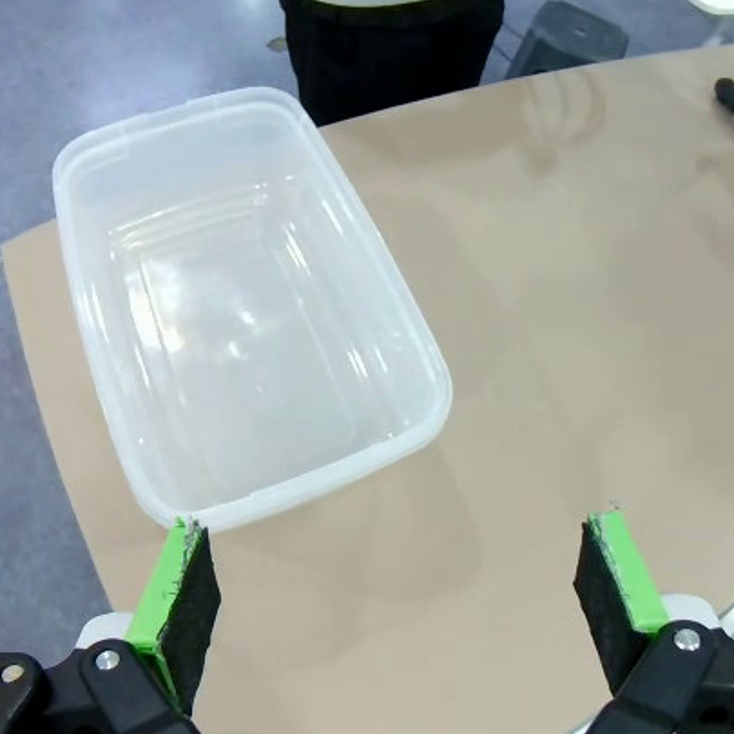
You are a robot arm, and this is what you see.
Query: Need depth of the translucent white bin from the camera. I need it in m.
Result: Around 0.516 metres.
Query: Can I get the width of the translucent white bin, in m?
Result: Around 0.212 metres.
